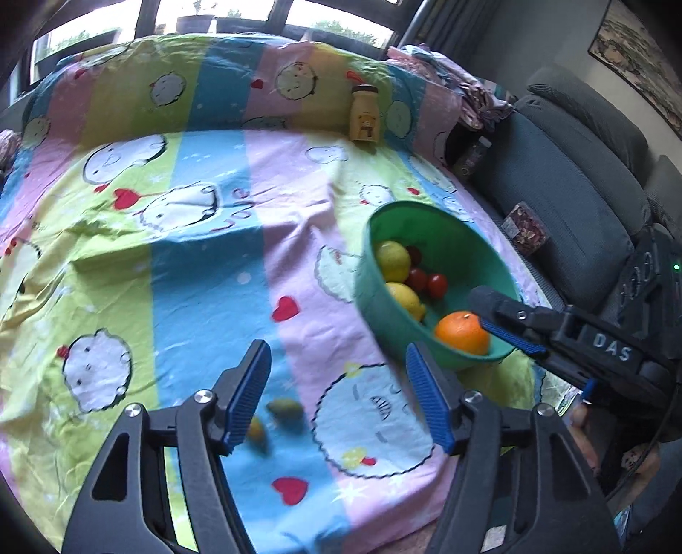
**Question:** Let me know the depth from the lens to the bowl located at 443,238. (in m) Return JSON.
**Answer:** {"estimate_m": 0.332}

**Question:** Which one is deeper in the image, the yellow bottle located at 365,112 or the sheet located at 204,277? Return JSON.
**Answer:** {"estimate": "yellow bottle"}

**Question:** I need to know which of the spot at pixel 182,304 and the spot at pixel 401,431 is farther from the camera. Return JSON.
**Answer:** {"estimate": "spot at pixel 182,304"}

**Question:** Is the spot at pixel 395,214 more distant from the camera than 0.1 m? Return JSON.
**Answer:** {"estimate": true}

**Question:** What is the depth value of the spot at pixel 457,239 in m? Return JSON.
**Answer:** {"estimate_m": 0.323}

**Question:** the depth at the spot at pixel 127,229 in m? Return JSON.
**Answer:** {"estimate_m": 0.213}

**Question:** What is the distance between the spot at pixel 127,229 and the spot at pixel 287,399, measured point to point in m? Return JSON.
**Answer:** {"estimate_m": 0.247}

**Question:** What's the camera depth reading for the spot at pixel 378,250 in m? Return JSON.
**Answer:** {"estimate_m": 0.261}

